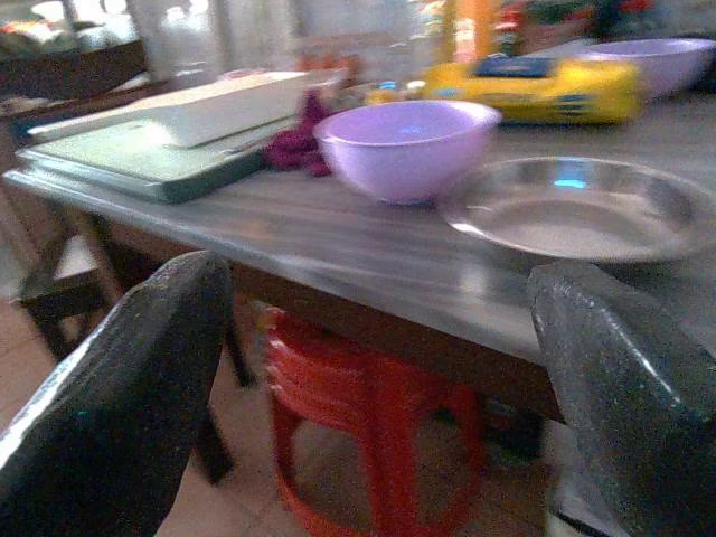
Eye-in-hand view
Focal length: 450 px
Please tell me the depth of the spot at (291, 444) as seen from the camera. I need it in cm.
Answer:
84.2
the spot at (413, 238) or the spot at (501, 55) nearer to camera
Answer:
spot at (413, 238)
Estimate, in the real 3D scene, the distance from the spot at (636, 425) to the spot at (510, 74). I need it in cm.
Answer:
53.0
